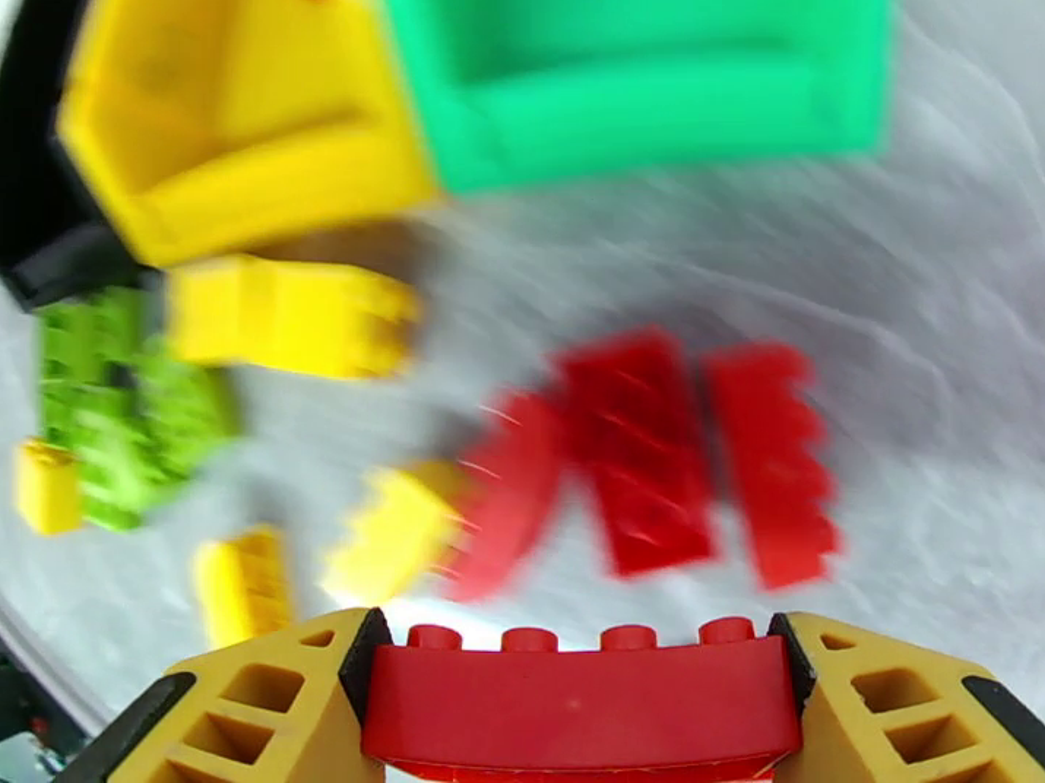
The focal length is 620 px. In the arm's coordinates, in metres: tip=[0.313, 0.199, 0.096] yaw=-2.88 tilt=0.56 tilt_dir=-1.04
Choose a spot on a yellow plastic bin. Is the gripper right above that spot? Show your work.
Yellow plastic bin: at (236, 114)
Spot straight below the gripper: (587, 649)
Gap right in the image: about -0.155 m
Gap up in the image: about 0.149 m
Image right, in the arm's axes = (cos(yaw), sin(yaw)) = (cos(-2.88), sin(-2.88)) = (-0.966, -0.259)
Image up, in the arm's axes = (-sin(yaw), cos(yaw)) = (0.259, -0.966)
Move = gap right * image right + gap up * image up = -0.155 * (-0.966, -0.259) + 0.149 * (0.259, -0.966) = (0.188, -0.104) m
Goal = tip + move = (0.313, 0.199) + (0.188, -0.104) = (0.501, 0.095) m
Length of the move = sqrt(0.188^2 + (-0.104)^2) = 0.215 m
Lined up (within 0.02 m)? 0.215 >= 0.02, so no
